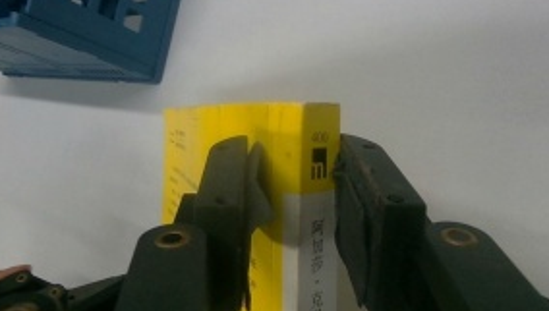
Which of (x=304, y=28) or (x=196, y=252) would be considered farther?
(x=304, y=28)

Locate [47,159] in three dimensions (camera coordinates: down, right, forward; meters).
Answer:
(0.003, -0.191, 0.343)

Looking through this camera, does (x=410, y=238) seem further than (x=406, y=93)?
No

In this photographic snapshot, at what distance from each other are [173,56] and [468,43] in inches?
6.98

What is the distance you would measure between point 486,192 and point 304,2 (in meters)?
0.126

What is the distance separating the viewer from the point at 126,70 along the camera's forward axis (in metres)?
0.257

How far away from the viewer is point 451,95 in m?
0.170

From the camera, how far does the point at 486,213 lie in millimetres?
157

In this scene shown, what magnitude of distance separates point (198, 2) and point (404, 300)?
23.6 centimetres

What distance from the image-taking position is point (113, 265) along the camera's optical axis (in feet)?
0.894

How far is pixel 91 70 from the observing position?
0.285m

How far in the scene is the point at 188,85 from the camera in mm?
258

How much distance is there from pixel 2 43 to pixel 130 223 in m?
0.140

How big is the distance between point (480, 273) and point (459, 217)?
0.349ft

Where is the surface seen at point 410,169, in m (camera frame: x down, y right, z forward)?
(0.005, 0.055, 0.174)

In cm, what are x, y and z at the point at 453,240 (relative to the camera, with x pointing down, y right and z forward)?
(1.4, 3.0, 7.2)

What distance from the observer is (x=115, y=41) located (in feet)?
0.800

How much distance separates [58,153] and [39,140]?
3.8cm

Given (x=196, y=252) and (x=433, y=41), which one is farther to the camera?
(x=433, y=41)

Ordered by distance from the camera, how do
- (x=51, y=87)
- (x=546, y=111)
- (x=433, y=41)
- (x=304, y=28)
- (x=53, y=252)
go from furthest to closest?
(x=51, y=87), (x=53, y=252), (x=304, y=28), (x=433, y=41), (x=546, y=111)

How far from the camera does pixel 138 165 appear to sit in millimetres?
273

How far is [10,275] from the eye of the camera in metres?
0.220

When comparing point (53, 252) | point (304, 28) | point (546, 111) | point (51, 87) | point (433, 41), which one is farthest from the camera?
point (51, 87)
